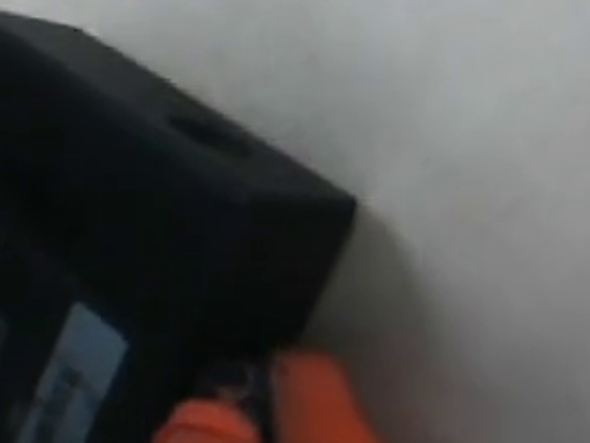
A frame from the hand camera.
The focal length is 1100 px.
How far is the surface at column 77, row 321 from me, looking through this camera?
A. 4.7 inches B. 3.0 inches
A
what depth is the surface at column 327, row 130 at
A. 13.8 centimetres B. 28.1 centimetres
A
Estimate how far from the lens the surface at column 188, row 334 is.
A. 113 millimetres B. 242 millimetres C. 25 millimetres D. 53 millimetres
A
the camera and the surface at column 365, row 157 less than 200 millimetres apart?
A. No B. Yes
B
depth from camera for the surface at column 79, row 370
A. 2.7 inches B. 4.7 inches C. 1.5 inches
B
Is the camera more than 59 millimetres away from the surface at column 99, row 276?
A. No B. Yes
B
